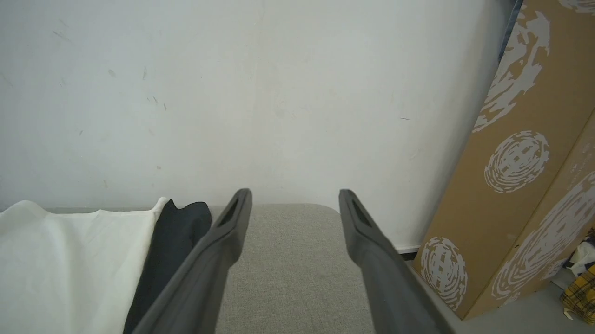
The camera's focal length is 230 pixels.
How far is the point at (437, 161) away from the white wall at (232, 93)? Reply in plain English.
Around 28.0 inches, point to point.

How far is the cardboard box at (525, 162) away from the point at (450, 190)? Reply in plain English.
Around 9.2 inches, point to point.

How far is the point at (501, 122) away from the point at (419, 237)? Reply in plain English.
Around 20.7 inches, point to point.

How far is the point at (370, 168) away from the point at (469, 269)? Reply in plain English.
Around 17.3 inches, point to point.

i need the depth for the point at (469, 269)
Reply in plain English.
Depth: 27.3 inches.

